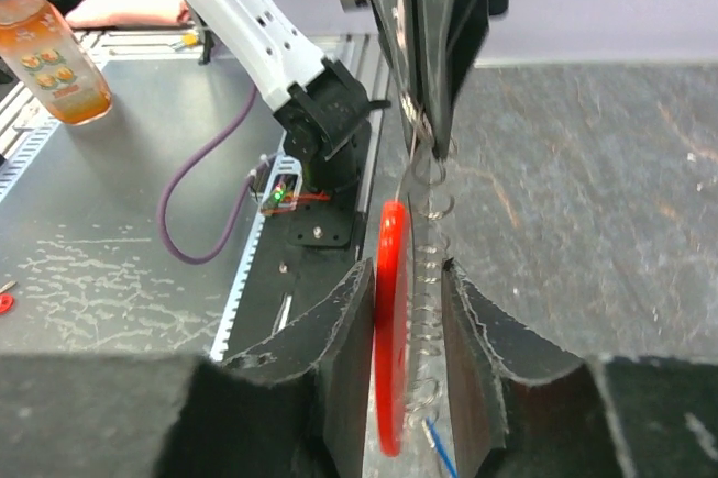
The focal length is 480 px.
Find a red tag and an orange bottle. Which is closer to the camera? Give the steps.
Red tag: at (390, 308), depth ≈ 14.0 cm
Orange bottle: at (29, 32), depth ≈ 56.1 cm
Depths: 14.0 < 56.1
Answer: red tag
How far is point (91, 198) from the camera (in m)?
0.581
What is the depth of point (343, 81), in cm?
46.5
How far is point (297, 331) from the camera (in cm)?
9.0
